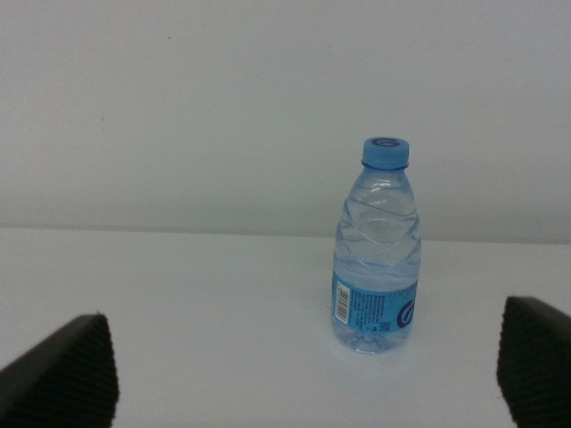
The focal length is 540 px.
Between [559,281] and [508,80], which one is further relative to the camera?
[508,80]

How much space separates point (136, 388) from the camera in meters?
0.394

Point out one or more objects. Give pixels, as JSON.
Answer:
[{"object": "water bottle", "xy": [377, 249]}]

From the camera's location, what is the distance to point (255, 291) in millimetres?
517

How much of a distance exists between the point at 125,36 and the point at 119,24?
0.043 feet

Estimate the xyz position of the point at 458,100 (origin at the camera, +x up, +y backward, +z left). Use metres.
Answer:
(0.125, -0.598, -0.191)

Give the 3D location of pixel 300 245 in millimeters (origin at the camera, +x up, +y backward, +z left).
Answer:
(-35, -603, -17)

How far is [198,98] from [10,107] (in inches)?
8.52

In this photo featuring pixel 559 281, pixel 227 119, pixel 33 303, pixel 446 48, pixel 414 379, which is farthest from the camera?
pixel 227 119

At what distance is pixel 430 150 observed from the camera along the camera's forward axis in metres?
0.624

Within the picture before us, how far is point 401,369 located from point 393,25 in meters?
0.351

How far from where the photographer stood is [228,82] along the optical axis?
1.960ft

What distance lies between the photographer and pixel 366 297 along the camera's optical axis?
0.379m

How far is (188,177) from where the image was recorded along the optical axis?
64.6cm

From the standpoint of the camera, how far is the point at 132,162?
63.9 centimetres

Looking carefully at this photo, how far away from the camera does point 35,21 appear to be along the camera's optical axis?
57.6 cm

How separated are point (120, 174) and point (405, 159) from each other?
1.306 feet

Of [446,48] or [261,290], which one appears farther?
[446,48]
